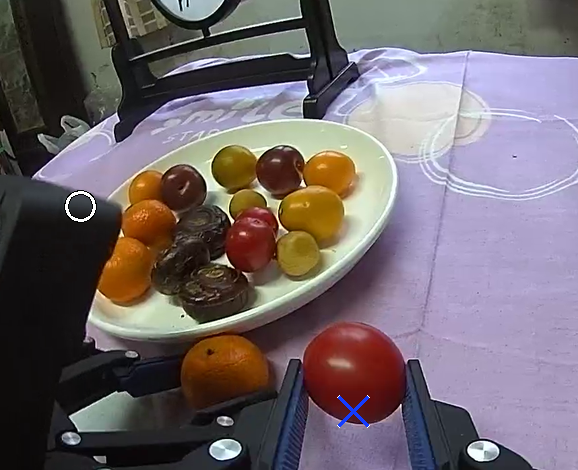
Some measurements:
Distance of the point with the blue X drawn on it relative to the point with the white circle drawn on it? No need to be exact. Approx. 9 cm.
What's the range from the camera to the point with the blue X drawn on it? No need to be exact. Approx. 11 cm.
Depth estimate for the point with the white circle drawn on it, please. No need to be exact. Approx. 9 cm.
